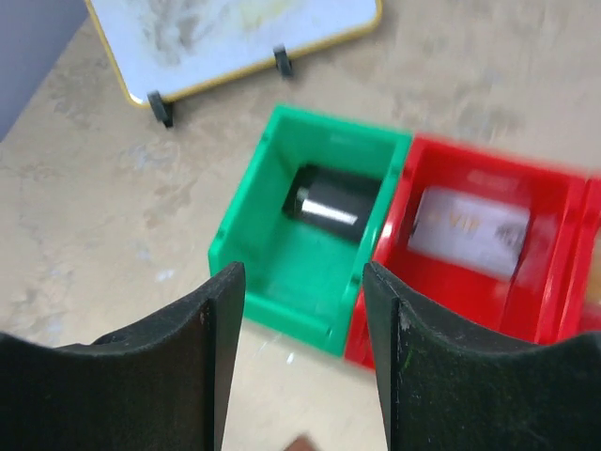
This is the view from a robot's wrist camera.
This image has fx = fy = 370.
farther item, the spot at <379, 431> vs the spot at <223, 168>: spot at <223, 168>
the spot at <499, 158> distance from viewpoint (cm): 26.1
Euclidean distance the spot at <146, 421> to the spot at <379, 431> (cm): 27.8
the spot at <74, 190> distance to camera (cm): 43.8
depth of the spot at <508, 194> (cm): 29.5
